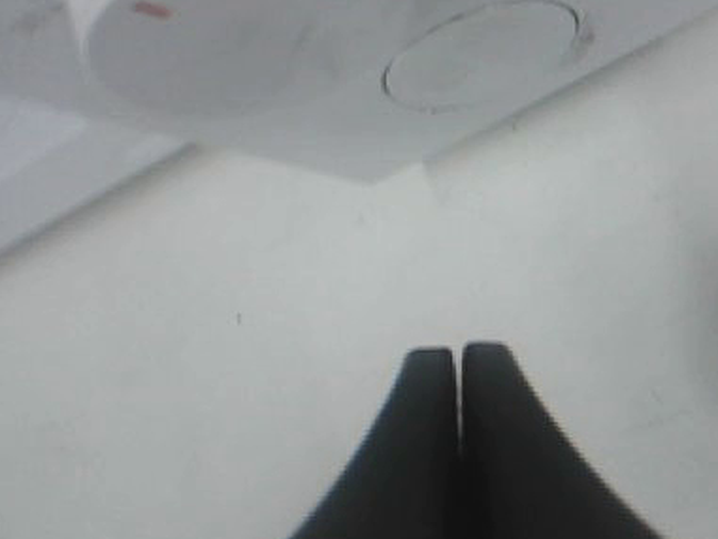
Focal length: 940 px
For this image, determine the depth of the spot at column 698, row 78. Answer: 0.177 m.
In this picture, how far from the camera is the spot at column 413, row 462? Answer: 0.090 m.
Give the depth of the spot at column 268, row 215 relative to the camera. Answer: 0.231 m.
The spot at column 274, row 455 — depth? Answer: 0.223 m.
